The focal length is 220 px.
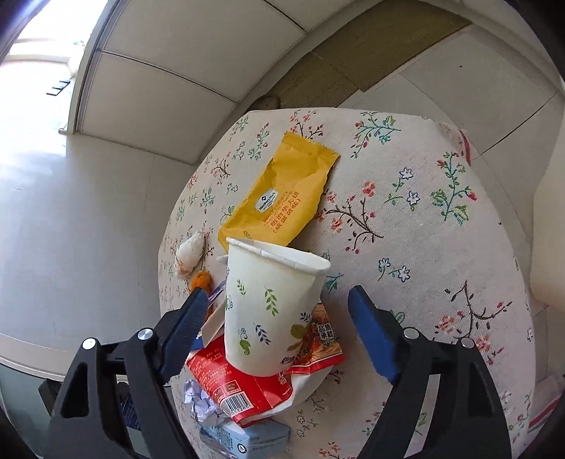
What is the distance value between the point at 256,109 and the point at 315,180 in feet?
2.597

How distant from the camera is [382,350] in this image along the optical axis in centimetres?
7.1

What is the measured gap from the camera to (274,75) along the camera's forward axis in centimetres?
68.7

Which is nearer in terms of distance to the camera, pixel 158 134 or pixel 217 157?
pixel 217 157

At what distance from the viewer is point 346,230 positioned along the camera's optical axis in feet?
0.499

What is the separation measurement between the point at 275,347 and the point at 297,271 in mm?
47

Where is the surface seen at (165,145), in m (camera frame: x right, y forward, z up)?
(-0.513, 0.837, 0.401)

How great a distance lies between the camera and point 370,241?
13.7 centimetres

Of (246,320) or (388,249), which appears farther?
(388,249)

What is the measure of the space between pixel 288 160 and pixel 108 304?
660 millimetres

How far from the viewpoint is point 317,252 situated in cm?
16.7

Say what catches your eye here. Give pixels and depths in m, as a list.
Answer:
- paper cup (272, 307): 0.094 m

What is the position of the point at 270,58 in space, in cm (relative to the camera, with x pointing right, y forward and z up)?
(-2.8, 60.4, 63.8)

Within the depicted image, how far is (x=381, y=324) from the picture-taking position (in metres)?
0.078

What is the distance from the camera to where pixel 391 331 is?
7.4cm

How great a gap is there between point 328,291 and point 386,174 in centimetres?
9.4

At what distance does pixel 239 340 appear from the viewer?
107 millimetres

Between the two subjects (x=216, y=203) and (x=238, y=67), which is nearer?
(x=216, y=203)
